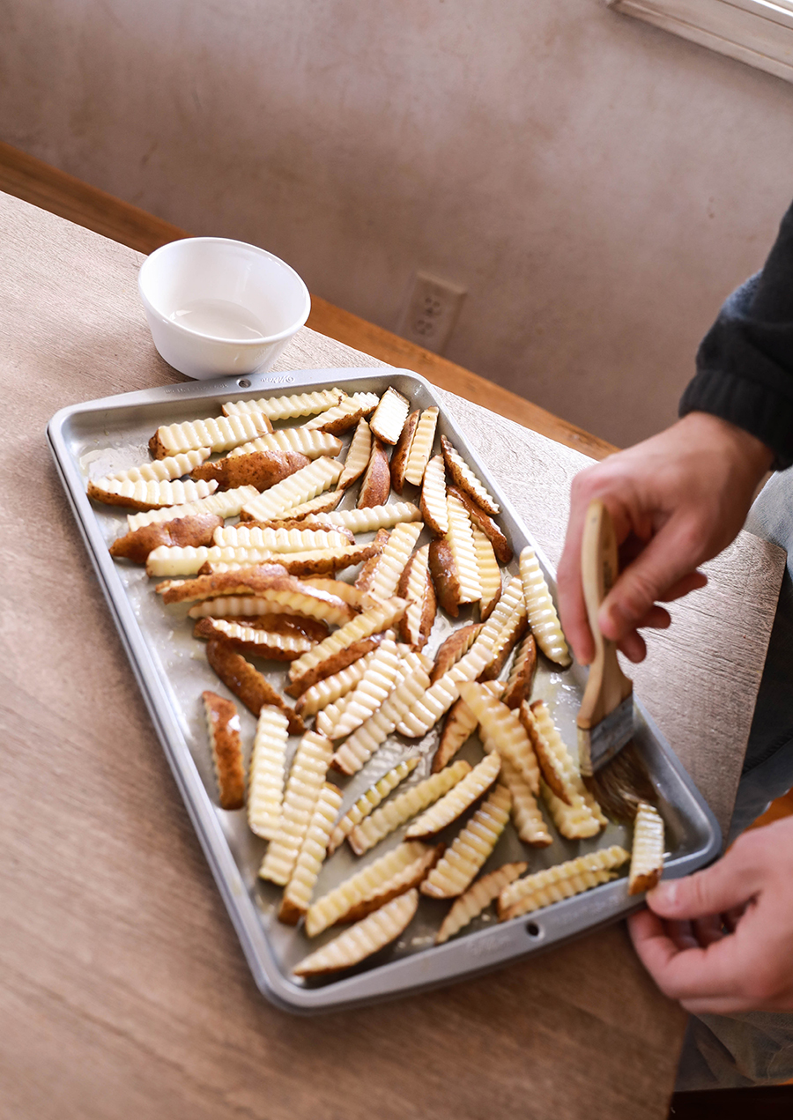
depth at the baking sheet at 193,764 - 60.2 cm.
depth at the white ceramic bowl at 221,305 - 87.9 cm.
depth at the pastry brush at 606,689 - 66.4 cm.
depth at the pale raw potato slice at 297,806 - 60.1 cm.
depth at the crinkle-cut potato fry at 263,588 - 67.1 cm.
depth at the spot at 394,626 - 70.3 cm.
